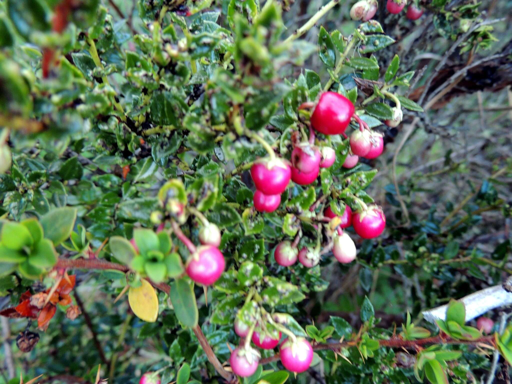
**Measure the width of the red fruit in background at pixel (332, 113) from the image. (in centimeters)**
Edge to edge, the red fruit in background at pixel (332, 113) spans 1.0 cm.

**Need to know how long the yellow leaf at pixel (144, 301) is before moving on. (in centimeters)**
The longest visible dimension of the yellow leaf at pixel (144, 301) is 1.3 cm.

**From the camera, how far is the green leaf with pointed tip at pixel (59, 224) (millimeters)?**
In camera coordinates, the green leaf with pointed tip at pixel (59, 224) has a depth of 112 mm.

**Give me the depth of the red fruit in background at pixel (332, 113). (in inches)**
The red fruit in background at pixel (332, 113) has a depth from the camera of 4.6 in.

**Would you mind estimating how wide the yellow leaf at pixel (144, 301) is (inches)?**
The estimated width of the yellow leaf at pixel (144, 301) is 0.3 in.

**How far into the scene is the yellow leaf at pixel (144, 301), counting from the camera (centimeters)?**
The yellow leaf at pixel (144, 301) has a depth from the camera of 12.9 cm.

